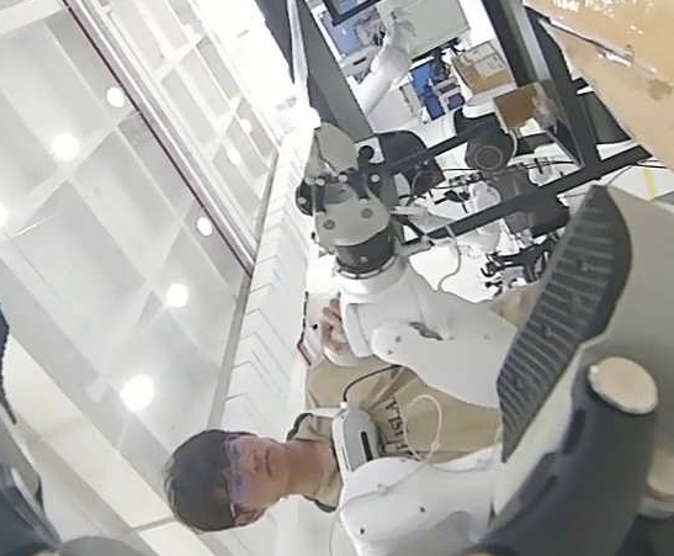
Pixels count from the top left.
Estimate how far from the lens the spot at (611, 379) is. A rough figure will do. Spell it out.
three inches
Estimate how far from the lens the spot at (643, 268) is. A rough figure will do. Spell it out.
four inches
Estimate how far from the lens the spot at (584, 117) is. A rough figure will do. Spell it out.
thirty-five inches
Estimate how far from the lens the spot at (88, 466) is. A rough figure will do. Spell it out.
one hundred forty-seven inches
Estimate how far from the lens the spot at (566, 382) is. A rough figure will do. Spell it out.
three inches
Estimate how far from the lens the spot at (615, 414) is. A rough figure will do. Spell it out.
three inches
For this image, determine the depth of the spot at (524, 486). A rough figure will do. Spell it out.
three inches
